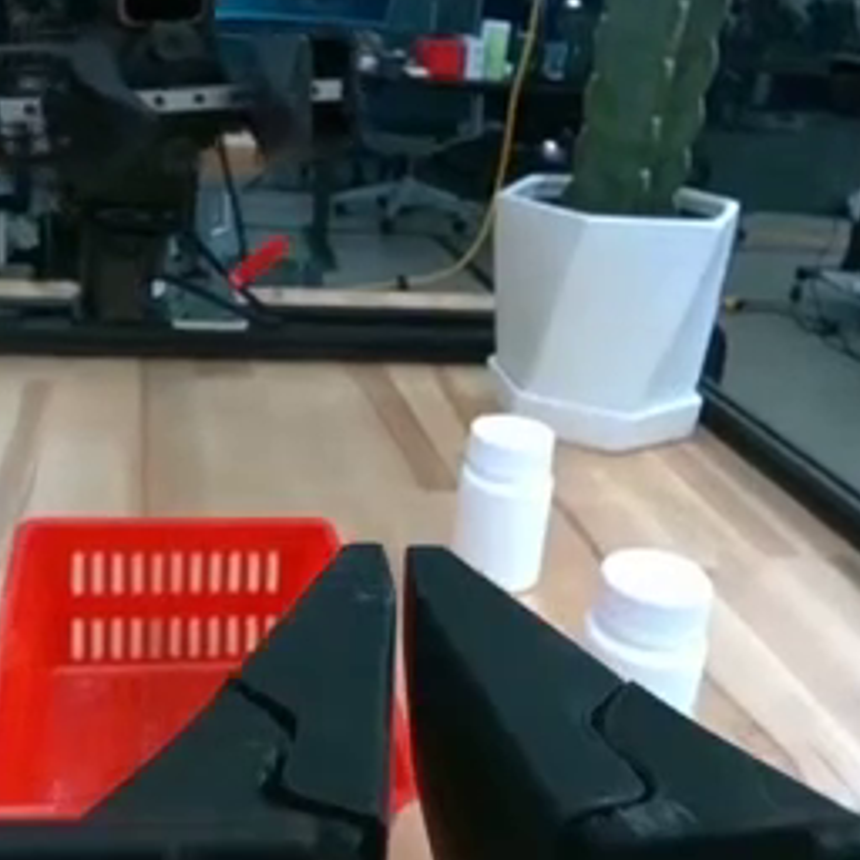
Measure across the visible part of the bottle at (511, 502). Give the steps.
Real span ≈ 4.0 cm
Edges: (457, 494), (550, 509)
Span in pixels = √((550 − 457)² + (509 − 494)²) = 94 px
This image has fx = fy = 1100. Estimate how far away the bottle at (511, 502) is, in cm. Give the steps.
Distance = focal length × real span / span in pixels = 1100 × 4.0 / 94 = 46.8 cm
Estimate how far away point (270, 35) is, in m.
0.542
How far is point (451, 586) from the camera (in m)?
0.095
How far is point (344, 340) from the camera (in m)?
0.761
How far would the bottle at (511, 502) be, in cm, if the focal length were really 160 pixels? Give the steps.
Distance = focal length × real span / span in pixels = 160 × 4.0 / 94 = 6.8 cm
